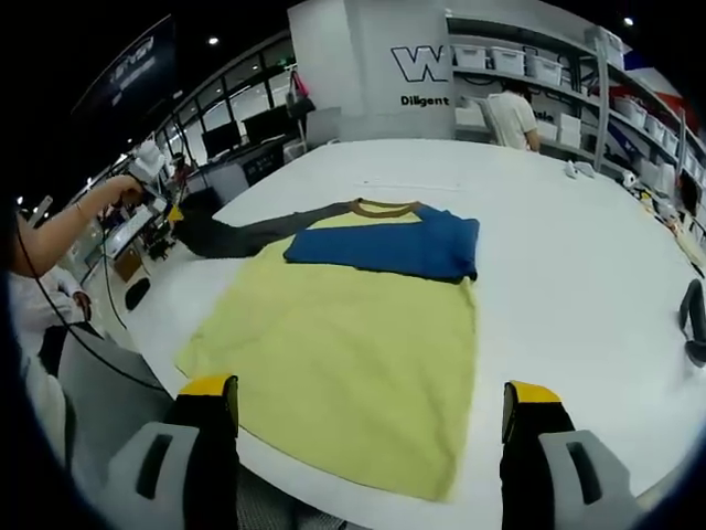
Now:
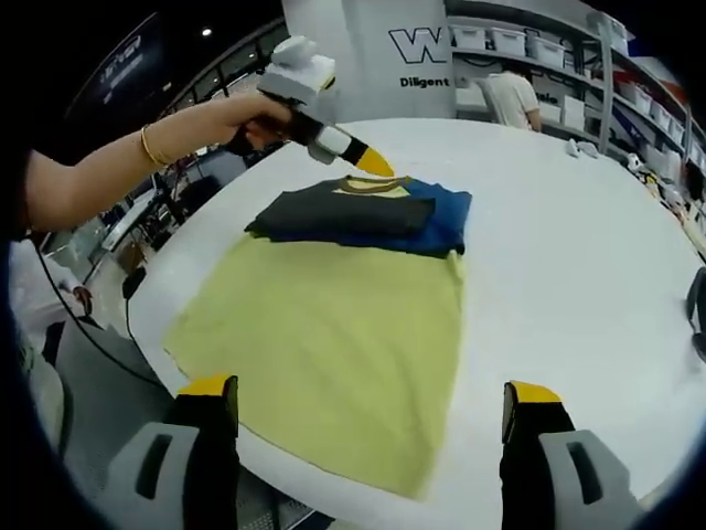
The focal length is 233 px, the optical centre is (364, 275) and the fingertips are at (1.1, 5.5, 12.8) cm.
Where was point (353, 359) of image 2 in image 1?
[375, 378]
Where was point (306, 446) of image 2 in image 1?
[327, 459]
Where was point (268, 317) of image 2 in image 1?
[288, 339]
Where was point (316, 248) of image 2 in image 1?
[332, 271]
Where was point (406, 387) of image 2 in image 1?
[425, 401]
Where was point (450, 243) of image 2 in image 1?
[463, 270]
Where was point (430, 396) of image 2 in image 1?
[449, 410]
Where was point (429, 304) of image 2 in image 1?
[446, 326]
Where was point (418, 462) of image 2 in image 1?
[440, 469]
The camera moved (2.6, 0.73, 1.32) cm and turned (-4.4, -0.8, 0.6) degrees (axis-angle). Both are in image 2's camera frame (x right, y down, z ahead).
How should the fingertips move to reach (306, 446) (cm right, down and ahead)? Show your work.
In image 1: (327, 459)
Lens distortion: too large to triangulate
Depth ≈ 14.5 cm
Right of the camera ≈ -4.7 cm
Down from the camera ≈ 13.6 cm
Offset = (right, down, depth) - fingertips = (-4.7, 13.6, 14.5) - (1.1, 5.5, 12.8) = (-5.8, 8.1, 1.7) cm
Would closing now pinch that exact spot? no
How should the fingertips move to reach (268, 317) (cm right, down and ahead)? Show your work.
In image 1: (288, 339)
Lens distortion: too large to triangulate
Depth ≈ 24.2 cm
Right of the camera ≈ -10.7 cm
Down from the camera ≈ 4.6 cm
Offset = (right, down, depth) - fingertips = (-10.7, 4.6, 24.2) - (1.1, 5.5, 12.8) = (-11.8, -0.9, 11.4) cm
Would closing now pinch that exact spot? no
